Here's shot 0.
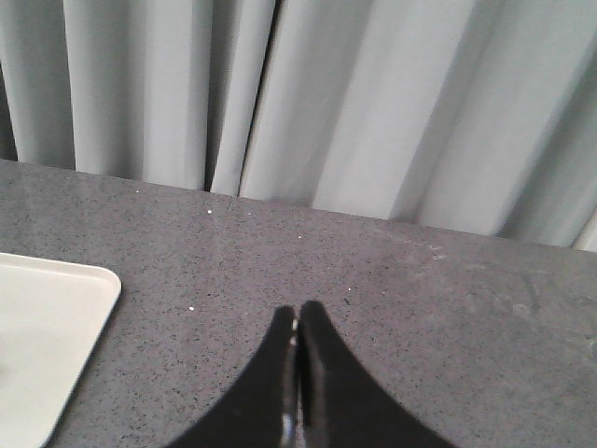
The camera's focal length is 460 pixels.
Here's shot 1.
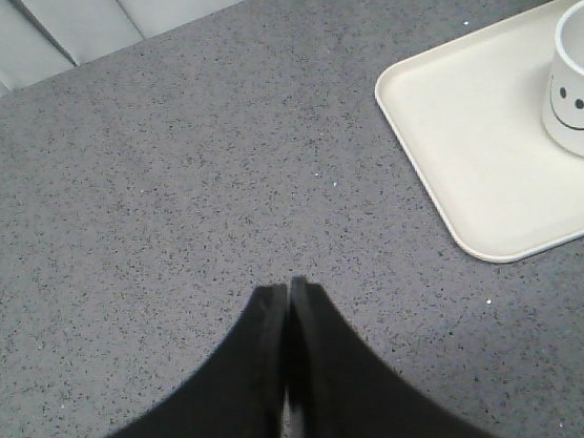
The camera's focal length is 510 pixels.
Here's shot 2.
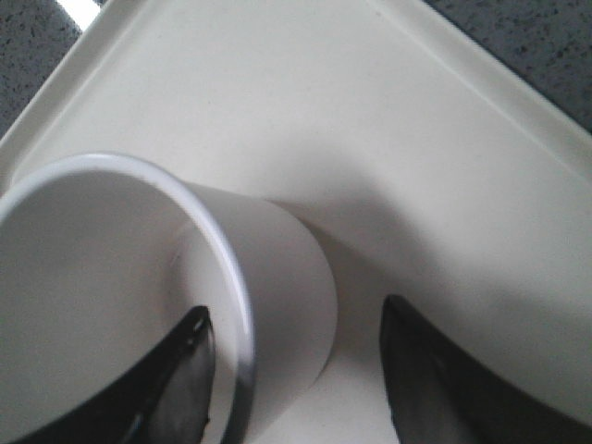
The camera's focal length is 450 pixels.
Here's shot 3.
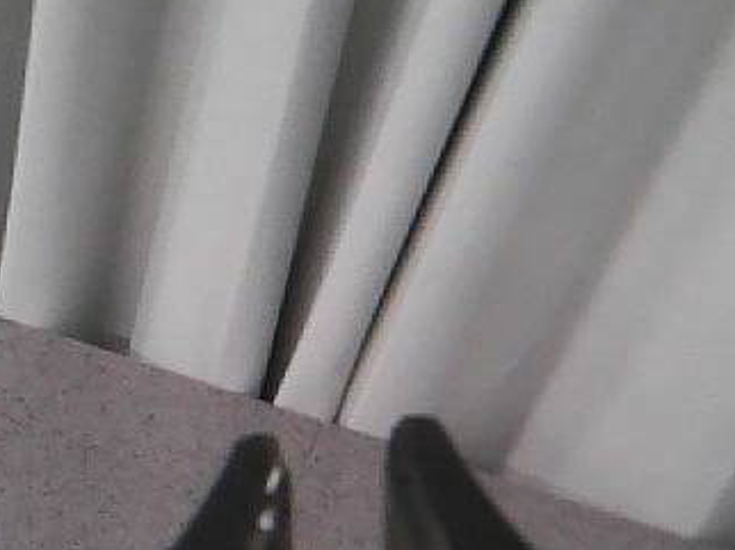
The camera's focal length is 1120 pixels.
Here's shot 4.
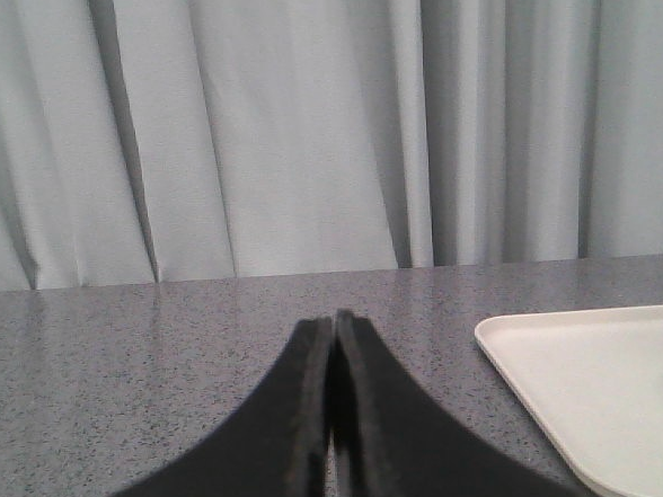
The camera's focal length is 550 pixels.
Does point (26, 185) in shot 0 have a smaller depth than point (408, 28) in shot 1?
no
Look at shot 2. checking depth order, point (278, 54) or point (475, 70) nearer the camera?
point (475, 70)
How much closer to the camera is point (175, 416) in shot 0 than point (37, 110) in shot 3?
244 millimeters
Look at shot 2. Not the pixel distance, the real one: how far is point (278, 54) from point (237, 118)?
33 millimeters
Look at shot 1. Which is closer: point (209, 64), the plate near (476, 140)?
the plate near (476, 140)
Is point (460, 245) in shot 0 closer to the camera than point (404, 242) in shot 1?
no
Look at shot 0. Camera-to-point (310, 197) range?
734 millimeters
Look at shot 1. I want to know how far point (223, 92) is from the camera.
542 millimeters
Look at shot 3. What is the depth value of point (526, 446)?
754 millimeters
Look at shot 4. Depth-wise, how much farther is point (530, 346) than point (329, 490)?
131 millimeters
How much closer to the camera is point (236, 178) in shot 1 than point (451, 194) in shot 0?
239 millimeters
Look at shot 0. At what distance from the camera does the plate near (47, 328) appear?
443 millimeters
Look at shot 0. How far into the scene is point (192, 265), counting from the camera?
553 millimeters
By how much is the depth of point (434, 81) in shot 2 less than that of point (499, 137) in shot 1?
257 millimeters
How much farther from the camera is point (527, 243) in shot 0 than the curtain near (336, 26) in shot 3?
130 millimeters
